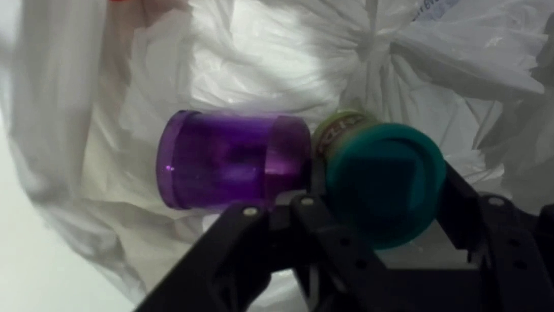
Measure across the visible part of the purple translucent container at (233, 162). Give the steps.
True size ~ 5.9 cm
Opposite edges: (156, 160), (309, 162)
Size in pixels = sqrt((309 - 156)**2 + (162 - 160)**2) = 153 px
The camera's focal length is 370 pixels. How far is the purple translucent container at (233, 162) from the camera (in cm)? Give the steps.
Distance from the camera = focal length * true size / size in pixels = 370 * 5.9 / 153 = 14.3 cm
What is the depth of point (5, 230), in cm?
20.3
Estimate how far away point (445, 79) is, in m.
0.184
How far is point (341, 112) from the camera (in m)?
0.182
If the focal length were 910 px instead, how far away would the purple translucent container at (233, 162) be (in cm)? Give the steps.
Distance from the camera = focal length * true size / size in pixels = 910 * 5.9 / 153 = 35.1 cm
